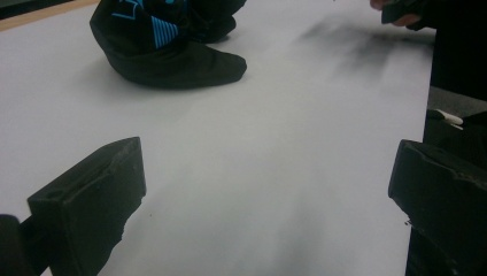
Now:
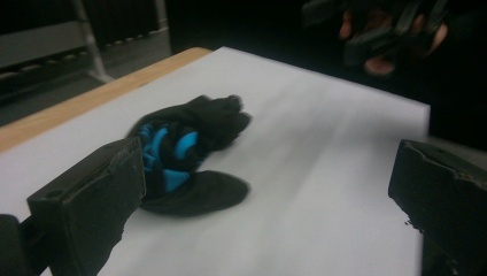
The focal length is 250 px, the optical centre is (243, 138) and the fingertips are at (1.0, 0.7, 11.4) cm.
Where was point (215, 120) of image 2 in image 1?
out of view
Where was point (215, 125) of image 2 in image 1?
out of view
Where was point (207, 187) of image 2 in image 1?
[199, 53]
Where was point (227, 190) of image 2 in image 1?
[222, 63]
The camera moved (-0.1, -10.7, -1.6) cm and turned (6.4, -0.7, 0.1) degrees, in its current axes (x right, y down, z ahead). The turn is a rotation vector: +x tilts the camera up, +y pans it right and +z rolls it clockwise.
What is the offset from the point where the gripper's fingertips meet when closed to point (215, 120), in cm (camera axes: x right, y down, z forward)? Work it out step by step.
In image 1: out of view, so can't triangulate
Depth by eye ~ 29.9 cm
Right of the camera = (x - centre x) * depth / focal length = (215 - 243) * 29.9 / 250 = -3.3 cm
Down from the camera = (y - centre y) * depth / focal length = (120 - 138) * 29.9 / 250 = -2.2 cm
From the fingertips = (right, down, depth) - fingertips = (-3.3, -2.2, 29.9) - (1.0, 0.7, 11.4) = (-4.3, -2.9, 18.5) cm
Between the fingers? no
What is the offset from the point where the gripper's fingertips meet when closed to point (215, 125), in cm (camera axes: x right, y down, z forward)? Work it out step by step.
In image 1: out of view, so can't triangulate
Depth by eye ~ 30.1 cm
Right of the camera = (x - centre x) * depth / focal length = (215 - 243) * 30.1 / 250 = -3.4 cm
Down from the camera = (y - centre y) * depth / focal length = (125 - 138) * 30.1 / 250 = -1.6 cm
From the fingertips = (right, down, depth) - fingertips = (-3.4, -1.6, 30.1) - (1.0, 0.7, 11.4) = (-4.4, -2.3, 18.7) cm
Between the fingers? no
